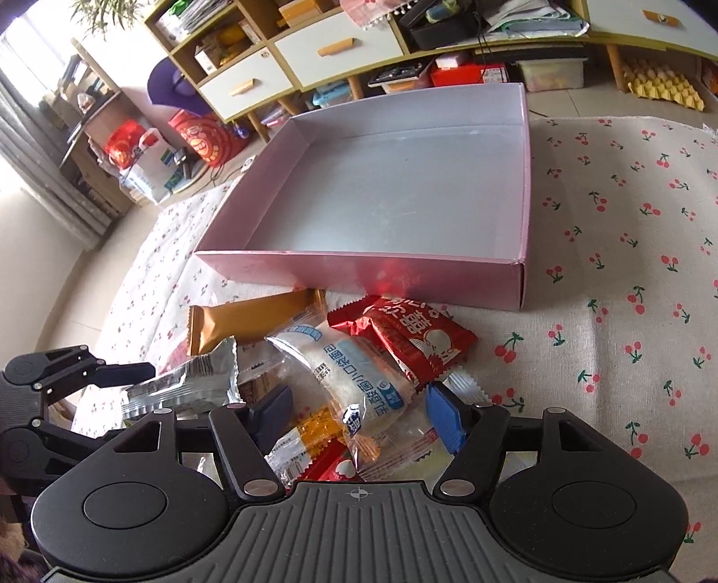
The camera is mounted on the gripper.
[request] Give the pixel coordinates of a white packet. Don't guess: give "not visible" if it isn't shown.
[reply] 355,381
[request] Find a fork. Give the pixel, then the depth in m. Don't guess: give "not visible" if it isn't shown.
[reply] not visible
